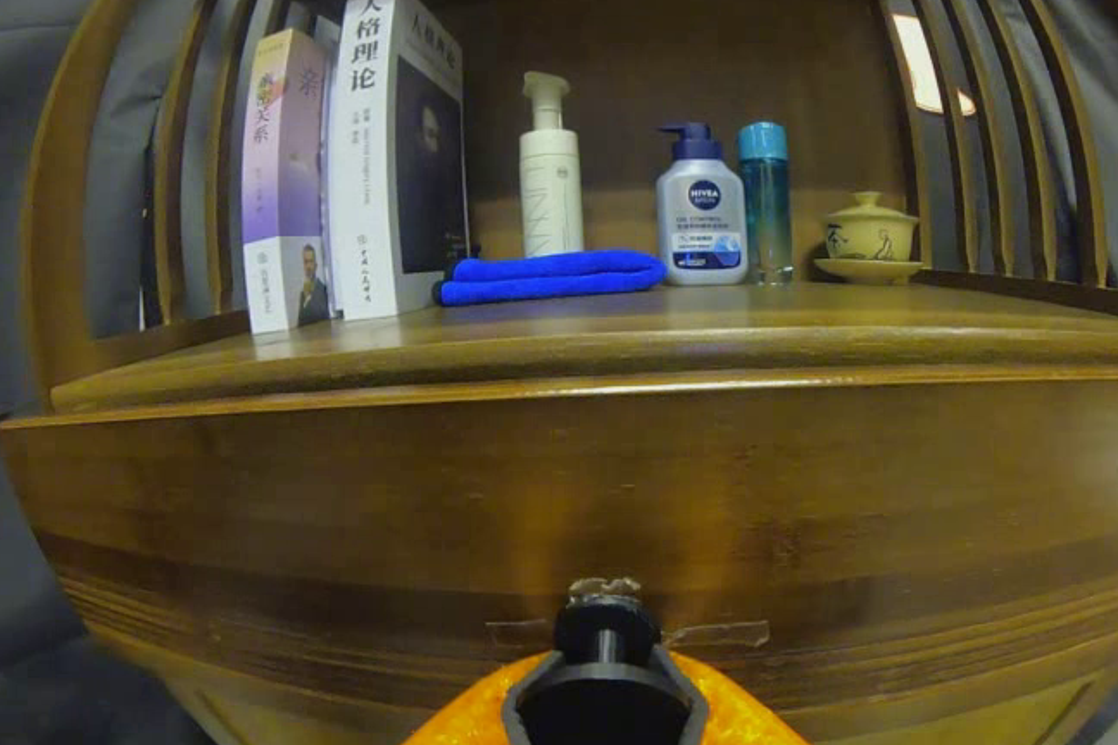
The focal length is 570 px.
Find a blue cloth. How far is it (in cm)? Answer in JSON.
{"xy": [580, 271], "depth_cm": 32.8}
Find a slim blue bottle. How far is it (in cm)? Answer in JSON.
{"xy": [765, 168], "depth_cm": 35.0}
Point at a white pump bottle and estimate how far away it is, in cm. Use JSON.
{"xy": [549, 180], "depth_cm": 35.0}
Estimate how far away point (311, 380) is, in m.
0.153
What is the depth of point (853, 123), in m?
0.410
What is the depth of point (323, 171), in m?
0.296
